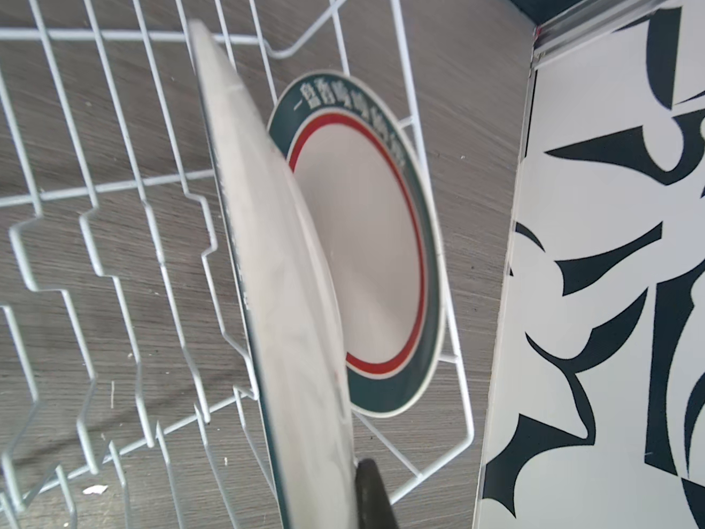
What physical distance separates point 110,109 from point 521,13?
467 mm

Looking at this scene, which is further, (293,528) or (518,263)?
(518,263)

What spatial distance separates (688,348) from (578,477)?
0.170 m

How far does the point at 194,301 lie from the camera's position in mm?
256

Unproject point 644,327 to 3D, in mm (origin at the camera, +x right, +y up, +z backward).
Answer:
(299, -61, -370)

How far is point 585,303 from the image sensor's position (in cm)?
41.9

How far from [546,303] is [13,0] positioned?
1.769ft

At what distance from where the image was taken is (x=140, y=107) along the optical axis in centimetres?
23.8

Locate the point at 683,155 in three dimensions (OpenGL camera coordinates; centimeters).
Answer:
(33.4, 10.2, -36.8)

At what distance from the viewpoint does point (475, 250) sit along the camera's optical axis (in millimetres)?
407

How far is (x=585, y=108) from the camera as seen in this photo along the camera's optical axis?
0.454 metres

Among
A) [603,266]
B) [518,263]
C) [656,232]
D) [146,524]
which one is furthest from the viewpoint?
[518,263]

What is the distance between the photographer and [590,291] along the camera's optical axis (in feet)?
1.365

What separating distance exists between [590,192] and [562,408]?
241mm

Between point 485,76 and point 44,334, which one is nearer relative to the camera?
point 44,334

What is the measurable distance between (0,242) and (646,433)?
0.541 m

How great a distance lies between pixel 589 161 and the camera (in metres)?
0.440

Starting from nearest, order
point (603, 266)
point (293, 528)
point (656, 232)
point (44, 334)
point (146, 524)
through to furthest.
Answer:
point (293, 528), point (44, 334), point (146, 524), point (656, 232), point (603, 266)

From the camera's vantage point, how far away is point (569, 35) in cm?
45.7

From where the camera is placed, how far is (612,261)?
1.320ft

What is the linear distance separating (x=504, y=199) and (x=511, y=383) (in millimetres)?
226

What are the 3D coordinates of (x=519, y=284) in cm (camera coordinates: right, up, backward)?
(22.5, -2.6, -48.9)
